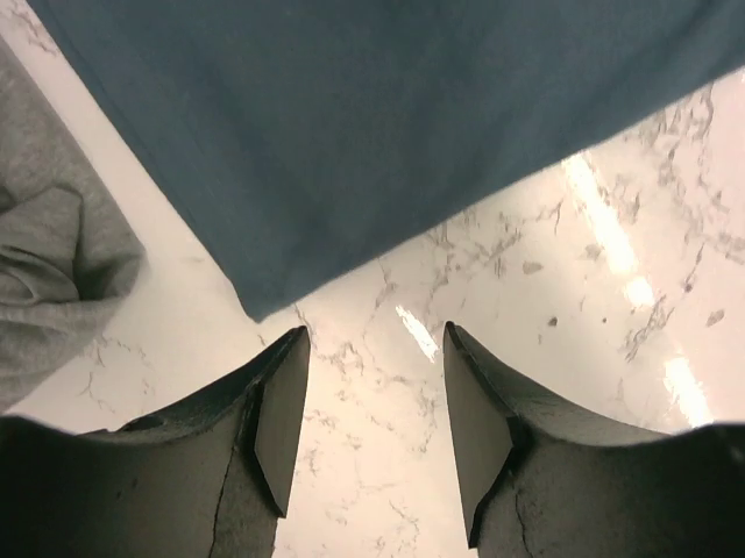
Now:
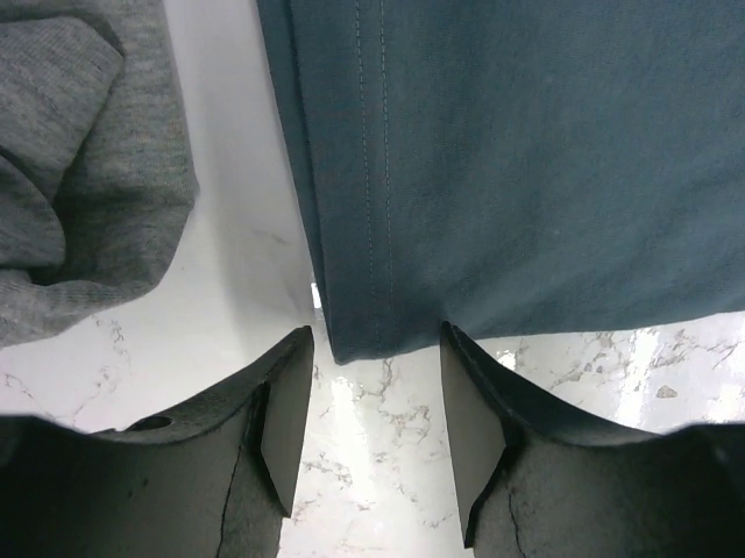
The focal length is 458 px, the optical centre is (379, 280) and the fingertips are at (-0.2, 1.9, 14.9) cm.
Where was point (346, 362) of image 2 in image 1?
[261, 320]
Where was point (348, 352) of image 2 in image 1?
[258, 311]
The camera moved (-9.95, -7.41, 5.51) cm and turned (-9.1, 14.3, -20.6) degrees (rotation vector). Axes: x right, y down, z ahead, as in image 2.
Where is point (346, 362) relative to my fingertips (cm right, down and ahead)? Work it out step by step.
In image 1: (261, 320)
Lens distortion: small
With the camera's turn undone = (261, 320) rotated by (9.1, -14.3, 20.6) degrees = (135, 178)
Parallax in x = 135 - 346 = -211 px
Pixels from centre = 135 - 379 = -244 px
Depth = (focal length × move right - pixels from centre × move ahead) / parallax = (458 × (-9.95) - (-244) × 5.51) / (-211) = (-4557.1 - (-1344.44)) / (-211) = -3212.66 / (-211) = 15.2 cm
Right of the camera = (x - centre x) × depth / focal length = (346 - 379) × 15.2 / 458 = -1.1 cm
Down from the camera = (y - centre y) × depth / focal length = (362 - 280) × 15.2 / 458 = 2.7 cm
Offset = (right, down, depth) - fingertips = (-1.1, 2.7, 15.2) - (-0.2, 1.9, 14.9) = (-0.9, 0.8, 0.3) cm
Would closing now pinch that exact spot? yes
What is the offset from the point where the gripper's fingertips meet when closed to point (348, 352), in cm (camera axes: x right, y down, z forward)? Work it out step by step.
In image 1: (258, 311)
Lens distortion: small
With the camera's turn undone = (258, 311) rotated by (9.1, -14.3, 20.6) degrees = (135, 167)
Parallax in x = 135 - 348 = -213 px
Pixels from centre = 135 - 379 = -244 px
Depth = (focal length × move right - pixels from centre × move ahead) / parallax = (458 × (-9.95) - (-244) × 5.51) / (-213) = (-4557.1 - (-1344.44)) / (-213) = -3212.66 / (-213) = 15.1 cm
Right of the camera = (x - centre x) × depth / focal length = (348 - 379) × 15.1 / 458 = -1.0 cm
Down from the camera = (y - centre y) × depth / focal length = (352 - 280) × 15.1 / 458 = 2.4 cm
Offset = (right, down, depth) - fingertips = (-1.0, 2.4, 15.1) - (-0.2, 1.9, 14.9) = (-0.8, 0.5, 0.2) cm
Would closing now pinch that exact spot? yes
